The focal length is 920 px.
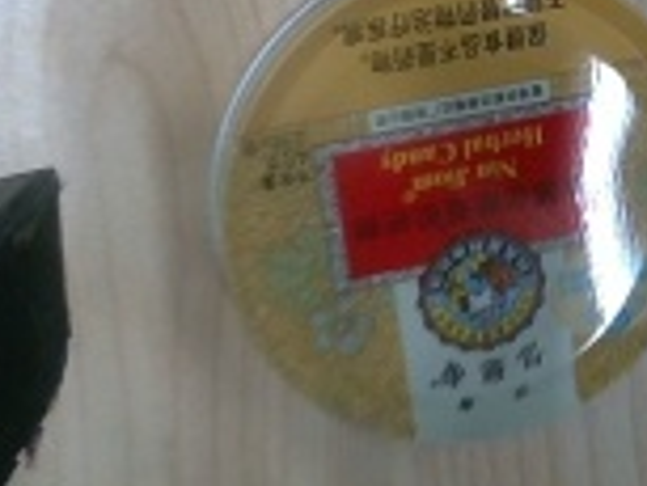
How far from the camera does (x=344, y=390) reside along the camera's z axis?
0.133 m

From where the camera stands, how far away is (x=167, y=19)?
5.28 inches

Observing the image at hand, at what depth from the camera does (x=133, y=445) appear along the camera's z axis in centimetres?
15.7

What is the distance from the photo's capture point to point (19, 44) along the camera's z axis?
0.132 m

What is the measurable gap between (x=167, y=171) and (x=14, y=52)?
1.12 inches

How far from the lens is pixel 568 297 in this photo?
132mm

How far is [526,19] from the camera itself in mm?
118

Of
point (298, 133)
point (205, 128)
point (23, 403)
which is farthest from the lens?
point (205, 128)

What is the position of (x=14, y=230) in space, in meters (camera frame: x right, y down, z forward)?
(-0.029, -0.001, 0.086)

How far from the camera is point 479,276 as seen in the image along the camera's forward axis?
12.9 cm

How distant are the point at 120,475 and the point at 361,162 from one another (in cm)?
7.4

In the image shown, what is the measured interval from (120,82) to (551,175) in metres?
0.064

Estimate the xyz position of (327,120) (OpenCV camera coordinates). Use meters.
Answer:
(0.001, -0.016, 0.119)

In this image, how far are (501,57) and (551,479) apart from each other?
0.088 meters

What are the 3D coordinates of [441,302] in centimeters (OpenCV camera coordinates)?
(1.7, 0.8, 13.0)

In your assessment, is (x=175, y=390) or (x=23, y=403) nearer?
(x=23, y=403)

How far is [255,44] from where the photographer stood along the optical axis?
13.7 cm

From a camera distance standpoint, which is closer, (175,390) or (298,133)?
(298,133)

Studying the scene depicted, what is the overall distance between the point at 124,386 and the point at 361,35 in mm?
73

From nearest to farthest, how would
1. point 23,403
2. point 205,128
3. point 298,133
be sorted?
point 23,403 → point 298,133 → point 205,128

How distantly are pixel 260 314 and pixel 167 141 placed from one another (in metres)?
0.032

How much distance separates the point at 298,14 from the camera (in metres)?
0.136

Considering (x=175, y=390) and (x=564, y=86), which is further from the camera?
(x=175, y=390)
